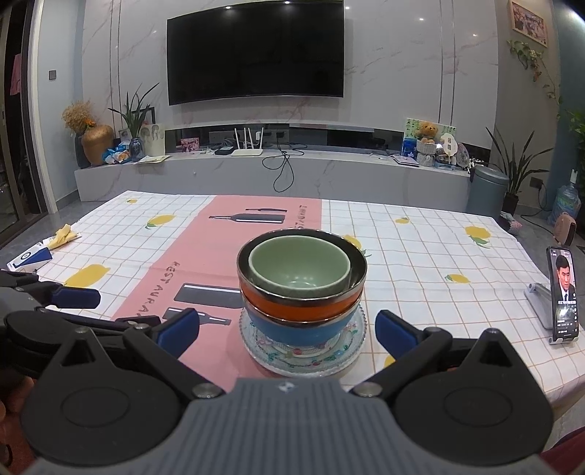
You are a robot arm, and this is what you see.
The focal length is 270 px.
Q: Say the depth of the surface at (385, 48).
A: The surface at (385, 48) sits about 51.1 in away.
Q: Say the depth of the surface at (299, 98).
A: The surface at (299, 98) sits about 61.4 in away.
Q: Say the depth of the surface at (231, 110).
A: The surface at (231, 110) sits about 65.2 in away.
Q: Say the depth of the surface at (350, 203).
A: The surface at (350, 203) sits about 26.2 in away.
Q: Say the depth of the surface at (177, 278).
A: The surface at (177, 278) sits about 15.8 in away.
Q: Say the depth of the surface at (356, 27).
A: The surface at (356, 27) sits about 49.4 in away.
